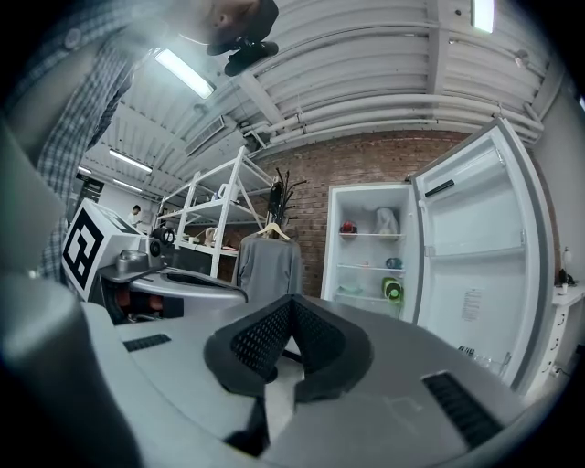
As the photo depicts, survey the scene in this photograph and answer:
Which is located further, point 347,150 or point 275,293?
point 347,150

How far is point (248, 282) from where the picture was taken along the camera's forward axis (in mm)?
917

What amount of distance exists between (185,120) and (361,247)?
10.146 ft

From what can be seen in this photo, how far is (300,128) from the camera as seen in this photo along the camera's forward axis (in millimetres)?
1435

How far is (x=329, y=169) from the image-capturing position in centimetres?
145.2

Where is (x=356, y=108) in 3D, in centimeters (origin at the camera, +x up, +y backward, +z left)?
(125.8, -106.4, -65.6)

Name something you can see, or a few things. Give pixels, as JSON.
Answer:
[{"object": "fridge door", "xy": [475, 265]}, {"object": "white shelf rack", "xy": [211, 219]}]

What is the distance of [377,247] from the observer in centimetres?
96.1

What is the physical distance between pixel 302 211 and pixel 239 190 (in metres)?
0.706

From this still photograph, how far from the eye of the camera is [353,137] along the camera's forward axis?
4.581 ft

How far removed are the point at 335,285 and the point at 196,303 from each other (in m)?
0.863

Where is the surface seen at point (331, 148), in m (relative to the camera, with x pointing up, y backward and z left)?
(0.999, -1.503, -0.465)

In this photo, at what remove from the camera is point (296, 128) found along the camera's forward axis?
58.16 inches

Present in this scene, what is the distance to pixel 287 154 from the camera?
1.816 meters

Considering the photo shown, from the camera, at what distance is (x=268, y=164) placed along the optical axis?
1.949m

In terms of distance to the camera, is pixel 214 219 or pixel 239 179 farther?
pixel 214 219

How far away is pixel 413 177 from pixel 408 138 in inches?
45.77

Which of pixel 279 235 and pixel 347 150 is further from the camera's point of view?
pixel 347 150
